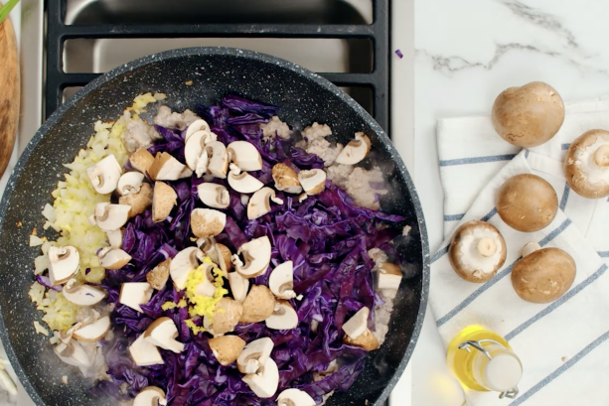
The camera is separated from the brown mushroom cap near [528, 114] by 58 centimetres.
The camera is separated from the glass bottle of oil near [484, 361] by 58 centimetres.
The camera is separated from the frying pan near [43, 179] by 58 centimetres.
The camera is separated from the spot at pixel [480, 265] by 59 centimetres.
